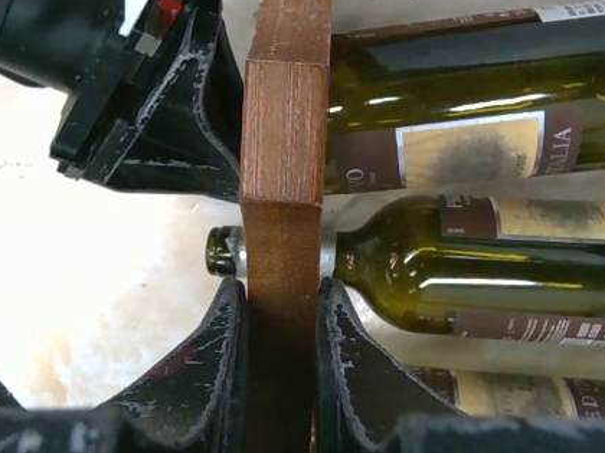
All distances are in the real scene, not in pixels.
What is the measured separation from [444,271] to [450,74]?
0.095 meters

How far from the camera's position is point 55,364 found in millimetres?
381

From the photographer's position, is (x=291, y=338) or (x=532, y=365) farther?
(x=532, y=365)

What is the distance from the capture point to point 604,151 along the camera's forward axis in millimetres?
259

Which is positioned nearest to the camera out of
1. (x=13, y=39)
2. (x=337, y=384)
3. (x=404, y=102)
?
(x=337, y=384)

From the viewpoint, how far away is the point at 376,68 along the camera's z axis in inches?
9.87

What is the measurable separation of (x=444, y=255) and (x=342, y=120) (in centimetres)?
8.8

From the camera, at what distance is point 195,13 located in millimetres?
215

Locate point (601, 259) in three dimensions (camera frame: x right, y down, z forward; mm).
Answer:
(138, 15, 286)

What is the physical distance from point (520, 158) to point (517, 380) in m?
0.131

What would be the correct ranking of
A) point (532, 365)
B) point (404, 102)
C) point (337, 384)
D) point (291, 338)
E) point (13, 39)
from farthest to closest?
point (532, 365)
point (404, 102)
point (13, 39)
point (291, 338)
point (337, 384)

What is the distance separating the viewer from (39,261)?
376 millimetres

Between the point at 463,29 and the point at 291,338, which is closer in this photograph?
the point at 291,338

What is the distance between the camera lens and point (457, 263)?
0.964ft

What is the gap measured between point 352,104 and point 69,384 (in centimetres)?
25.5

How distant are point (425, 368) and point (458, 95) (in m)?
0.156

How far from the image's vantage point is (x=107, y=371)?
381 millimetres

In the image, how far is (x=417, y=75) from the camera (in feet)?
0.818

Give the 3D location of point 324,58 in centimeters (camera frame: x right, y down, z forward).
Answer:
(0.4, -3.1, 11.4)

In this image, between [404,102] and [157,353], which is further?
[157,353]

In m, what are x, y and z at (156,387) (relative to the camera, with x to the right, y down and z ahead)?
(-0.020, 0.022, 0.085)

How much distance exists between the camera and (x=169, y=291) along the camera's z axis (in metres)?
0.378

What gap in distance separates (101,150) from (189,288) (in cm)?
14.2
